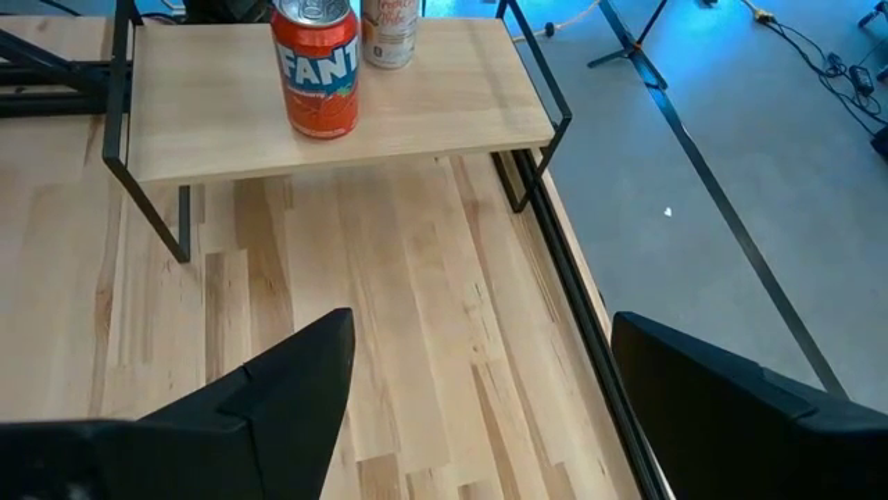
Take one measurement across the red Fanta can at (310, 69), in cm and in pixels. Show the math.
True span ≈ 5.9 cm
Edges: (280, 69), (357, 69)
Apparent span = 357 - 280 = 77 px
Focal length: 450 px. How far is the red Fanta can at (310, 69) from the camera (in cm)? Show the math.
Depth = focal length × true span / apparent span = 450 × 5.9 / 77 = 34.5 cm
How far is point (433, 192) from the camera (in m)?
0.598
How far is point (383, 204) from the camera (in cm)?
57.5
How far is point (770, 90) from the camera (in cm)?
233.5
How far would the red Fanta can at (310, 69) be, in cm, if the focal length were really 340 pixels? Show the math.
Depth = focal length × true span / apparent span = 340 × 5.9 / 77 = 26.1 cm
